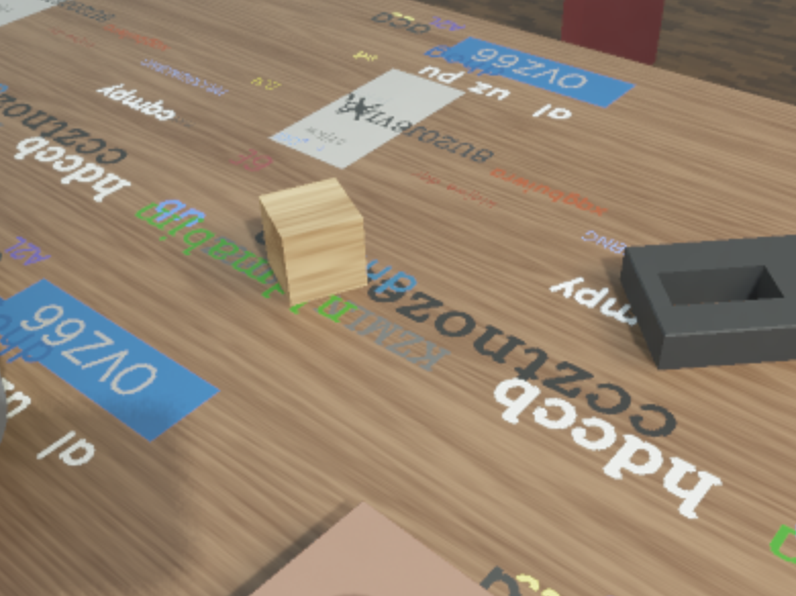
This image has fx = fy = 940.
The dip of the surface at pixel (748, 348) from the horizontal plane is 90 deg.
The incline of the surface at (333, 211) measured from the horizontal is 0 deg.
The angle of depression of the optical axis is 38 deg.
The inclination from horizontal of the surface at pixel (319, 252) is 90 deg.
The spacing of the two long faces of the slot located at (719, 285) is 1.6 centimetres.
